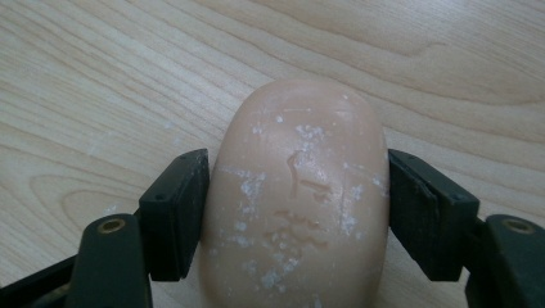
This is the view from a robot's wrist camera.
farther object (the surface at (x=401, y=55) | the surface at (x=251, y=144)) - the surface at (x=401, y=55)
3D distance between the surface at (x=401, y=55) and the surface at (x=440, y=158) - 0.047 m
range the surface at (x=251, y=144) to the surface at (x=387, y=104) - 0.070 m
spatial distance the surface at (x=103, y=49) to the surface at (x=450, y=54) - 0.152 m
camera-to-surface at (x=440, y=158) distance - 0.110 m
